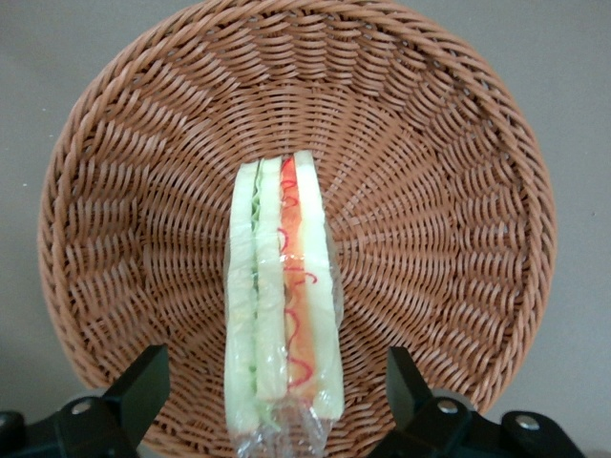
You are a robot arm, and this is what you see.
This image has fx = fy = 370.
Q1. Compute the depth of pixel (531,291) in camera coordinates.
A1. 210 mm.

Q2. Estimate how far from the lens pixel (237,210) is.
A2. 201 mm.

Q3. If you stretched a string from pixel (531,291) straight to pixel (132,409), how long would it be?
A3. 207 mm.

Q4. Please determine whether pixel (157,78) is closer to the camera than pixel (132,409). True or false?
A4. False.

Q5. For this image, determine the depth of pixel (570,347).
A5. 283 mm.

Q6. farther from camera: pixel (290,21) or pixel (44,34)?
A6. Pixel (44,34).

